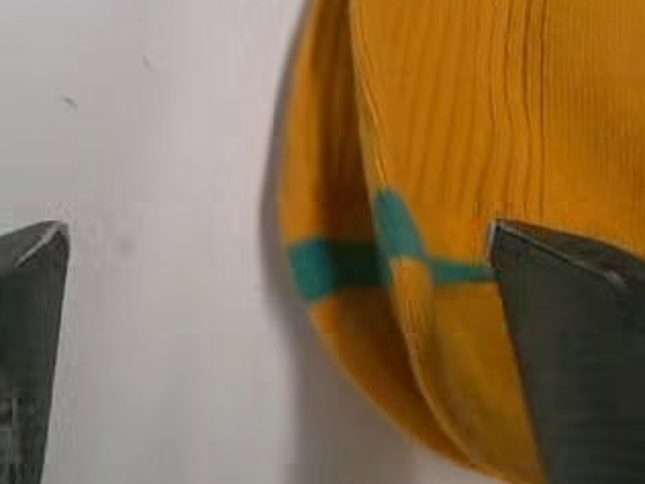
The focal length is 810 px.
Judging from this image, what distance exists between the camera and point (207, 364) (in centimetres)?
13.0

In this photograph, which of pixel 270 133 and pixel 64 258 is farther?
pixel 270 133

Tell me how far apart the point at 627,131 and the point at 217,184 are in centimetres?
8.1

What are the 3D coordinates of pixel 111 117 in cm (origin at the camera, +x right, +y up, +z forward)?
(-3.9, 2.3, 14.5)

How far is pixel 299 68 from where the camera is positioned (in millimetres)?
158

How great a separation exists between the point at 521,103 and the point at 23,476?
4.70 inches

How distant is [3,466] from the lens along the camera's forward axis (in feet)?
0.222

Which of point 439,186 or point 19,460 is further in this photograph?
point 439,186

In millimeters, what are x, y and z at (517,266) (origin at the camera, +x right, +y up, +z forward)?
(22, -3, 96)

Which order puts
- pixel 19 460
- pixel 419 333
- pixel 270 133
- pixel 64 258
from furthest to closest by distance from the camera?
pixel 270 133 → pixel 419 333 → pixel 64 258 → pixel 19 460

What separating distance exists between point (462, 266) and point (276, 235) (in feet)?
0.118

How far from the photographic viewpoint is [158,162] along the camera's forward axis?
0.144m

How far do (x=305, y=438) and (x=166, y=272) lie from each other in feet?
0.114

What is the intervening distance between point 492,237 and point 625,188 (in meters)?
0.070

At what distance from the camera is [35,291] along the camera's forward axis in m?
0.079

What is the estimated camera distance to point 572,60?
168 mm

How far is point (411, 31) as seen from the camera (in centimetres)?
14.7

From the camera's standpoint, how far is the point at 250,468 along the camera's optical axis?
0.411ft

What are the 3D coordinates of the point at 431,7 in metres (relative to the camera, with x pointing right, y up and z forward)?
(0.022, 0.047, 0.162)

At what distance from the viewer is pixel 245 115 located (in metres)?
0.153

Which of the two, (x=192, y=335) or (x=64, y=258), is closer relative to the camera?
(x=64, y=258)

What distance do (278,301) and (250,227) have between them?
0.014 metres

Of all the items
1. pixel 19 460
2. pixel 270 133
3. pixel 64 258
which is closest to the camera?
pixel 19 460
